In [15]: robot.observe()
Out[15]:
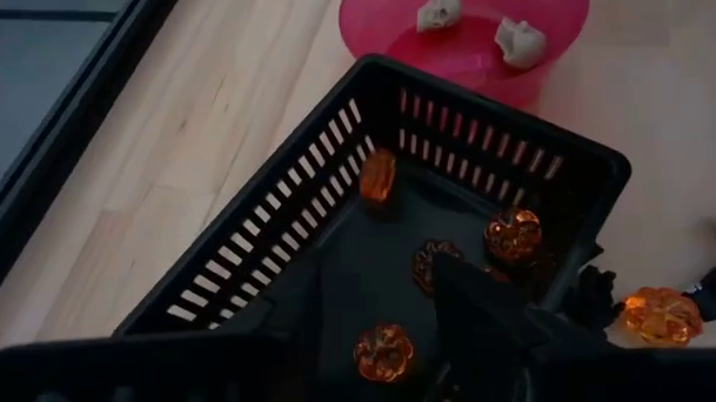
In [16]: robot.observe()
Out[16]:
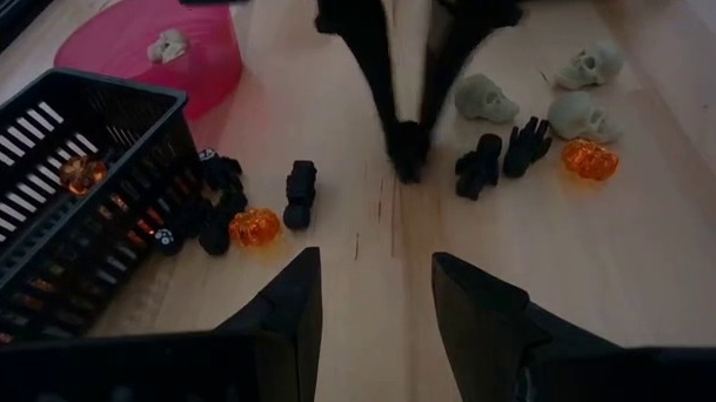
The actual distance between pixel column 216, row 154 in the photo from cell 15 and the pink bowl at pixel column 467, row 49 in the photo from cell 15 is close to six inches.
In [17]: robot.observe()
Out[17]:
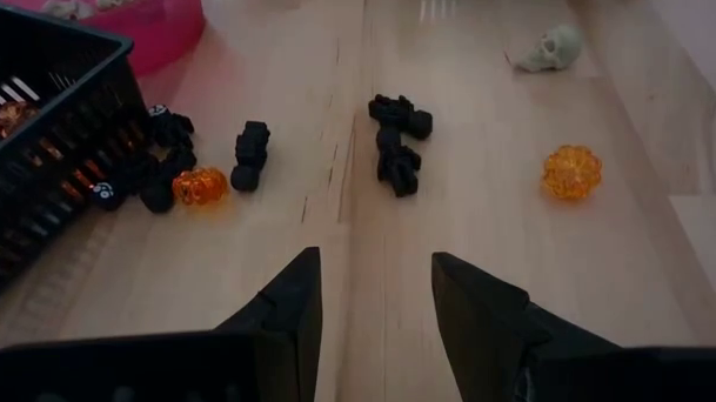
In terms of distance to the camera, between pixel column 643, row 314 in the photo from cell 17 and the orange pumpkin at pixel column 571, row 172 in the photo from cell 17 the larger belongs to the orange pumpkin at pixel column 571, row 172 in the photo from cell 17.
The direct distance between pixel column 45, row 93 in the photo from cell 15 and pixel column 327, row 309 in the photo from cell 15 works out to seventy-one inches.
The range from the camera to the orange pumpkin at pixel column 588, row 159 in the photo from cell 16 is seven inches.
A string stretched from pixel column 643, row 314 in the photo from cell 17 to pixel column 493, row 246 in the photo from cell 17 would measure two inches.
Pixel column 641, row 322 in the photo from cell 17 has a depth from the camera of five inches.
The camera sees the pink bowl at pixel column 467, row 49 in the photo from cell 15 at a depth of eight inches.
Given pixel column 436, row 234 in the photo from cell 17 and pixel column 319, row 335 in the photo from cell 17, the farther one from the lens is pixel column 436, row 234 in the photo from cell 17.
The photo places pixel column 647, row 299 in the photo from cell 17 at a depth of five inches.
